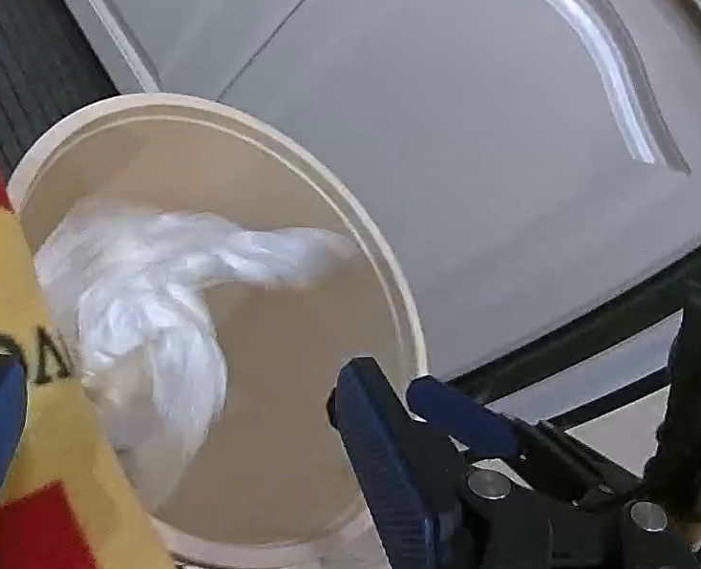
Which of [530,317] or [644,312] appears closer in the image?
[644,312]

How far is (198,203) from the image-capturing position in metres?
0.390

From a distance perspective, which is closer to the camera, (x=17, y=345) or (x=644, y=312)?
(x=17, y=345)

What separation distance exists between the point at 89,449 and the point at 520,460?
177 mm

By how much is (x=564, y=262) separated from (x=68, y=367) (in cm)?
48.9

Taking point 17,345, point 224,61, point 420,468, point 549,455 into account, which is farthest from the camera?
point 224,61

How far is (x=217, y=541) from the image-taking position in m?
0.227

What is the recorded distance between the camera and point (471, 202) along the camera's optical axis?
1.908 ft

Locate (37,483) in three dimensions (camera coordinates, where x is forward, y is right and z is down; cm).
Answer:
(12.7, -7.5, 5.2)

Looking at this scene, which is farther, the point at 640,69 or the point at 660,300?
the point at 660,300

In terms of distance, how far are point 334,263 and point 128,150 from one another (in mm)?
160

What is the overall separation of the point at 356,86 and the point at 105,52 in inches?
17.49

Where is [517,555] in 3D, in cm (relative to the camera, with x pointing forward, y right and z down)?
(7.2, 2.5, 3.6)

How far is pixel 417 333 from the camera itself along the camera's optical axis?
1.236ft

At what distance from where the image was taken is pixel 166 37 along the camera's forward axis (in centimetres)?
72.8

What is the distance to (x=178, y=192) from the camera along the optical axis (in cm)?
37.6

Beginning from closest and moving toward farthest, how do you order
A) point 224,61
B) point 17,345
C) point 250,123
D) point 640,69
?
point 17,345, point 250,123, point 640,69, point 224,61

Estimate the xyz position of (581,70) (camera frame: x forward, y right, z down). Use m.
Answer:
(0.477, 0.217, -0.179)

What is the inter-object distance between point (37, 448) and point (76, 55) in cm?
89.1

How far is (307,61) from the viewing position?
62.8 cm

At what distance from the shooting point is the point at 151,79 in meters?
0.769

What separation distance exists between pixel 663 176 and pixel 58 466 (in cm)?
50.7

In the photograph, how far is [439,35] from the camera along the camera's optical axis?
53.7cm
